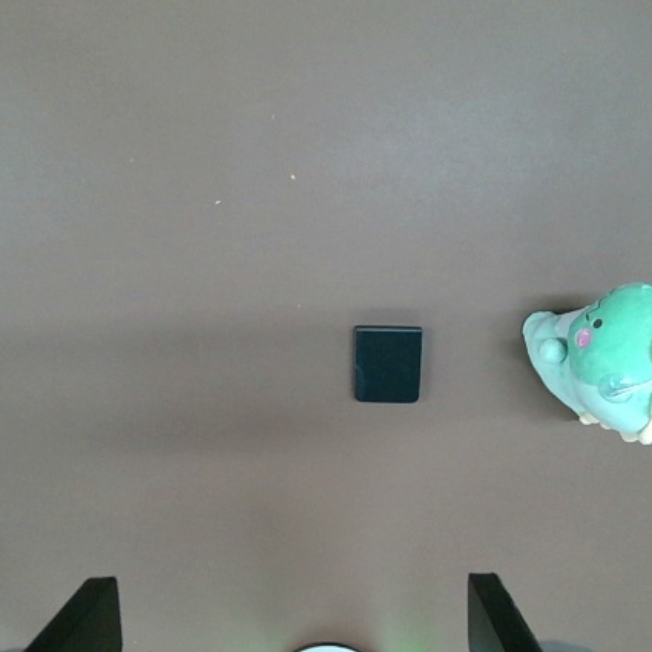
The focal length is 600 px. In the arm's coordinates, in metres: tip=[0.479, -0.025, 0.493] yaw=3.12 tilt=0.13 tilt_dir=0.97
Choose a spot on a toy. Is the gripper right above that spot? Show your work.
Toy: at (622, 359)
Spot straight below the gripper: (352, 321)
Error right in the picture: about 0.221 m
Error up in the picture: about -0.005 m
Picture right, in the arm's axes = (cos(yaw), sin(yaw)) = (cos(3.12), sin(3.12)) = (-1.000, 0.022)
Picture up, in the arm's axes = (-sin(yaw), cos(yaw)) = (-0.022, -1.000)
Move = error right * picture right + error up * picture up = 0.221 * (-1.000, 0.022) + (-0.005) * (-0.022, -1.000) = (-0.221, 0.010) m
New position = tip + move = (0.479, -0.025) + (-0.221, 0.010) = (0.258, -0.015) m
Distance to move = sqrt((-0.221)^2 + 0.010^2) = 0.221 m
Lined up (within 0.02 m)? 0.221 >= 0.02, so no
